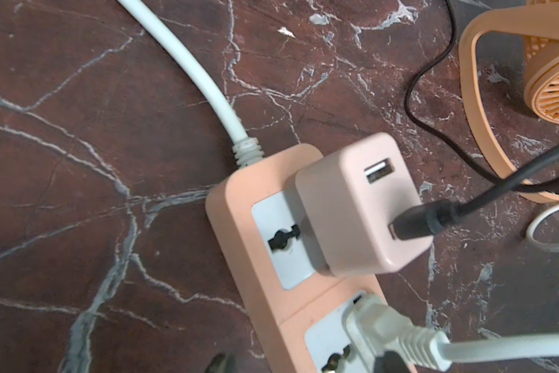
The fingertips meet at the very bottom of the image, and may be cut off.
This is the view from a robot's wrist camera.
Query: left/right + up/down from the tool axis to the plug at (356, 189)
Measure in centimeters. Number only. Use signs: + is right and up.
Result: [1.6, 2.5]
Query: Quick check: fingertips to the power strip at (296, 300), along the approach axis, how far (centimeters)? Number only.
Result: 4.5
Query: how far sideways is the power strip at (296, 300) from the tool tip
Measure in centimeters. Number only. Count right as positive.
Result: -0.3
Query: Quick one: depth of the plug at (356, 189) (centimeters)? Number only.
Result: 11.8
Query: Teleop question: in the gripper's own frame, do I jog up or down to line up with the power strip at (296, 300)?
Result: down
